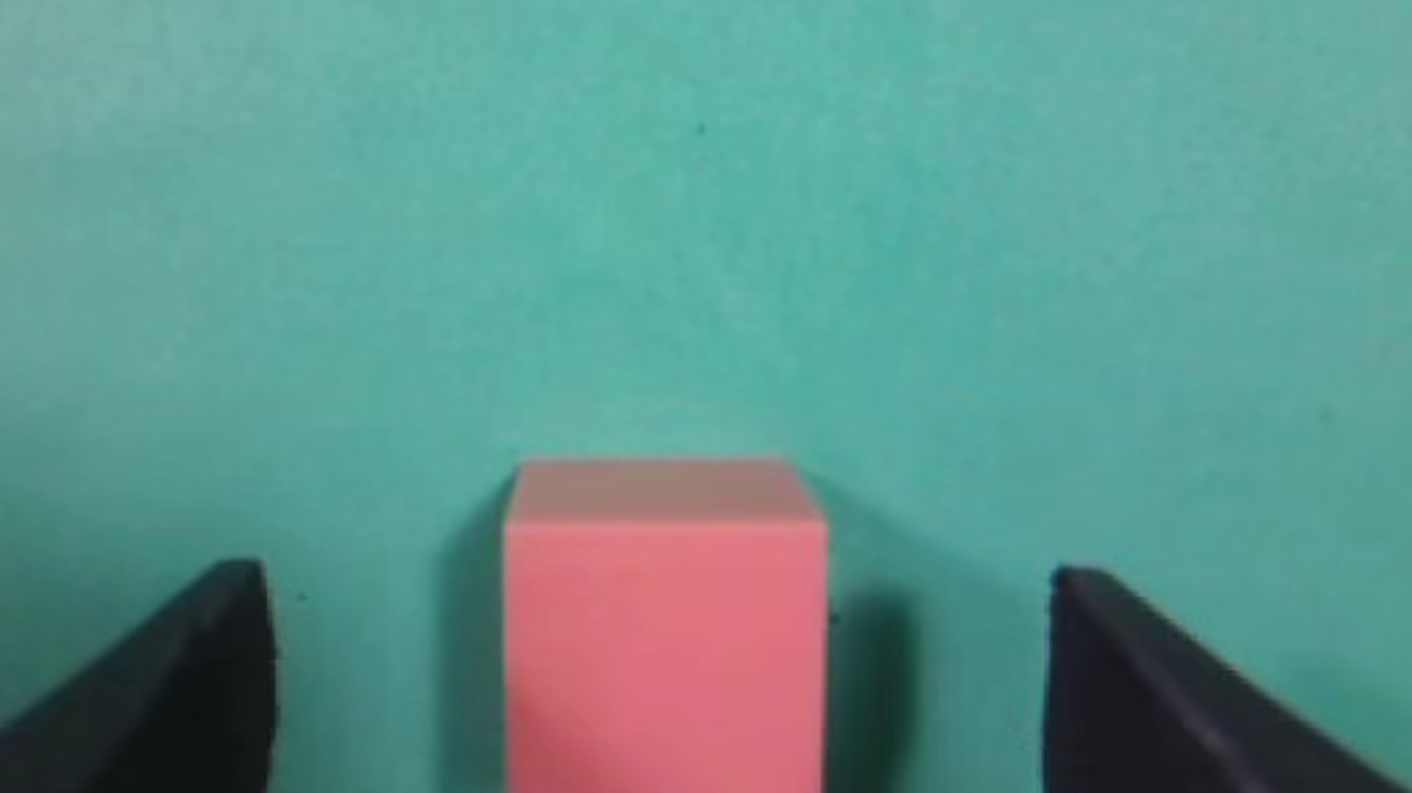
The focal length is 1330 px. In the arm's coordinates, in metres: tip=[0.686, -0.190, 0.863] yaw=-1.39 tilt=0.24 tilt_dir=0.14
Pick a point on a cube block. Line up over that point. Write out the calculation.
Cube block: at (661, 641)
Spot straight below the gripper: (646, 479)
Gap right in the picture ≈ 0.002 m
Gap up in the picture ≈ -0.016 m
Picture right, in the arm's axes = (cos(yaw), sin(yaw)) = (cos(-1.39), sin(-1.39)) = (0.180, -0.984)
Picture up, in the arm's axes = (-sin(yaw), cos(yaw)) = (0.984, 0.180)
Move = gap right × picture right + gap up × picture up = 0.002 × (0.180, -0.984) + (-0.016) × (0.984, 0.180) = (-0.015, -0.005) m
Goal = tip + move = (0.686, -0.190) + (-0.015, -0.005) = (0.671, -0.195) m
Distance to move = √((-0.015)² + (-0.005)²) = 0.016 m
Lined up before moving (within 0.02 m)? 0.016 < 0.02, so yes
